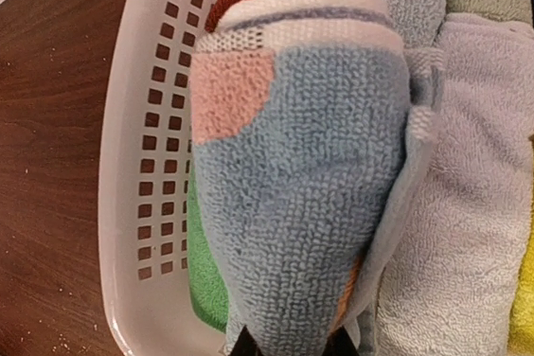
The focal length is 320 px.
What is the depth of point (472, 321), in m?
0.109
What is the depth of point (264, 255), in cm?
6.9
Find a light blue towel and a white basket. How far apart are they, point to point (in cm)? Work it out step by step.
Light blue towel: pixel (313, 123), depth: about 6.9 cm
White basket: pixel (159, 334), depth: about 13.0 cm
Difference across the image: about 11.7 cm
Depth difference = 13.0 - 6.9 = 6.1 cm
Distance = sqrt(difference across the image^2 + depth difference^2) = sqrt(11.7^2 + 6.1^2) = 13.2 cm
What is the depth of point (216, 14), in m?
0.141
